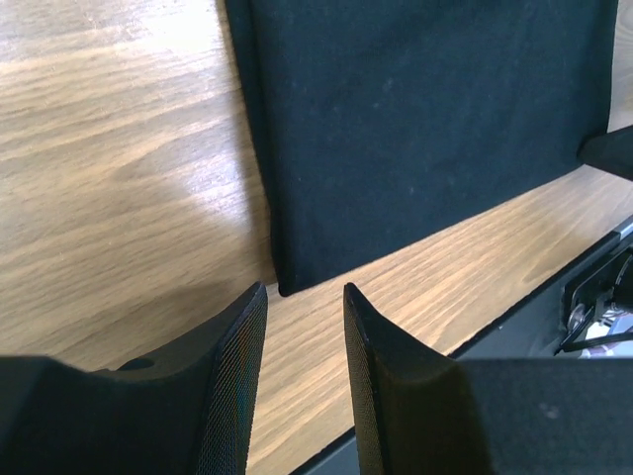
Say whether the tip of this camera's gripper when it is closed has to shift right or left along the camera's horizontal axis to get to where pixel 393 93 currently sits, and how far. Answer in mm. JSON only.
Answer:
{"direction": "right", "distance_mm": 39}

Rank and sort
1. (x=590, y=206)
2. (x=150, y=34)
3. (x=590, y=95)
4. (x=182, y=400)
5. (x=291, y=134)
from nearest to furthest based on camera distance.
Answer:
1. (x=182, y=400)
2. (x=150, y=34)
3. (x=291, y=134)
4. (x=590, y=95)
5. (x=590, y=206)

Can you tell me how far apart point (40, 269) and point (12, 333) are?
0.88 inches

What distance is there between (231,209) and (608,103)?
0.939ft

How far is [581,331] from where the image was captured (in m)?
0.388

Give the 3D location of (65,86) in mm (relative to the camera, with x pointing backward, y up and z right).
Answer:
(-111, 45, -73)

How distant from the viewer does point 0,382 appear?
3.3 centimetres

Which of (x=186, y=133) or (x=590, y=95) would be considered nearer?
(x=186, y=133)

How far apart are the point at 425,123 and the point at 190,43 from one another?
0.368 feet

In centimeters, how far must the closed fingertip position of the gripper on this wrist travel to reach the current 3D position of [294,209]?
3.3

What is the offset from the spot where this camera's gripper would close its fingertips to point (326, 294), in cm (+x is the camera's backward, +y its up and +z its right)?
(-4.2, -0.7, 1.0)

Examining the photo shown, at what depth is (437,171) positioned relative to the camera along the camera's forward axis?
199mm

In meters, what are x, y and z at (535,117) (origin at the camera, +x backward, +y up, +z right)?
(-0.234, 0.076, 0.132)

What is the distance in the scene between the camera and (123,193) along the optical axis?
0.127 m

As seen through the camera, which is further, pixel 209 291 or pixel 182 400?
pixel 209 291

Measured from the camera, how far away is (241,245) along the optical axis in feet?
0.515

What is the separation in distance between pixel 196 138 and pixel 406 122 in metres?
0.097

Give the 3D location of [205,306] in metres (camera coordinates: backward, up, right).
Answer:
(-0.155, -0.026, -0.046)

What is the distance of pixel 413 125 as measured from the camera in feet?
0.600

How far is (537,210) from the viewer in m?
0.287

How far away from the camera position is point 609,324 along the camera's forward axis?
1.328 feet

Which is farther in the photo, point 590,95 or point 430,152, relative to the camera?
point 590,95

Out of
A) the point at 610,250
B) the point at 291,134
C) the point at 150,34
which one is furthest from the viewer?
the point at 610,250

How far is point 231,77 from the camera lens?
136 mm

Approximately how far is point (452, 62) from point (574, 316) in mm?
300

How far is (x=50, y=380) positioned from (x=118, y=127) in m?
0.106

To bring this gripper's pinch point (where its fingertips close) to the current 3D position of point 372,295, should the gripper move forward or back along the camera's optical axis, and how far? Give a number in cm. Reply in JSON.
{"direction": "forward", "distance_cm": 6.1}
